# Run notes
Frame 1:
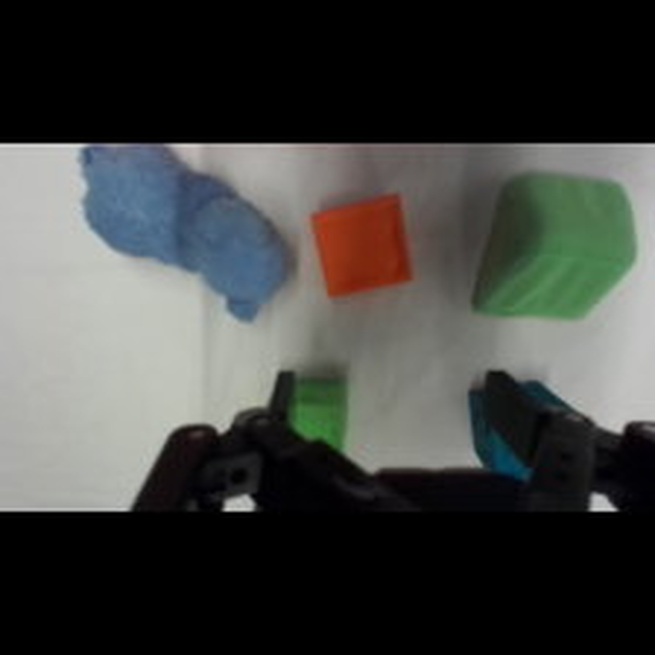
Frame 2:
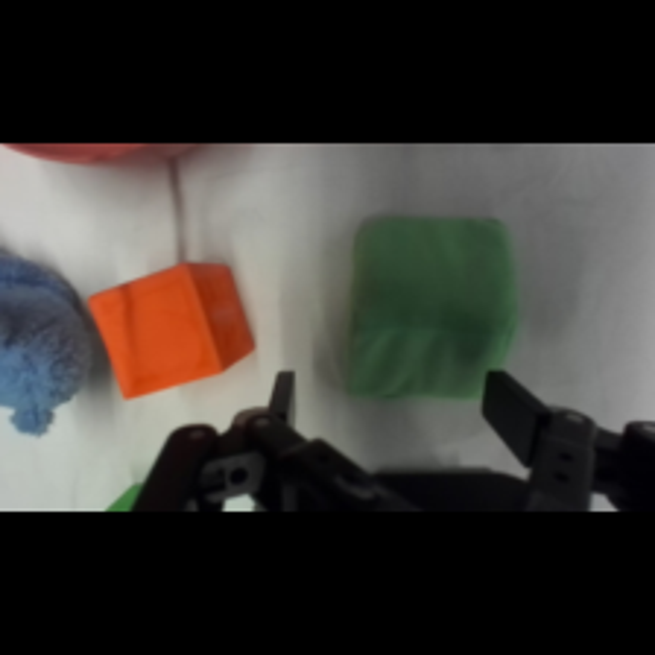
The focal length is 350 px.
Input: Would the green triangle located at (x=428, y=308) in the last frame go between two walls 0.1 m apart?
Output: Yes.
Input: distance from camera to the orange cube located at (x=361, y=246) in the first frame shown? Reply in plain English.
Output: The orange cube located at (x=361, y=246) in the first frame shown sits about 0.225 m away.
